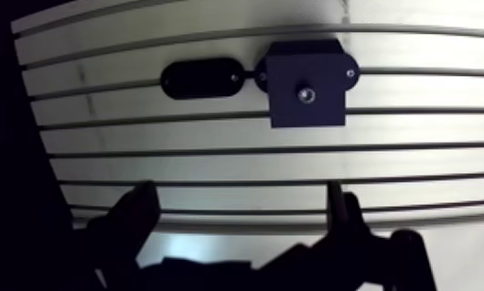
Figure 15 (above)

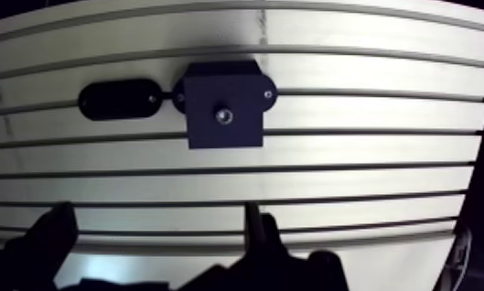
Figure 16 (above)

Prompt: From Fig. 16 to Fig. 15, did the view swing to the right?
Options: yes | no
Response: no

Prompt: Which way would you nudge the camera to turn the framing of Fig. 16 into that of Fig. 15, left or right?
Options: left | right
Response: left

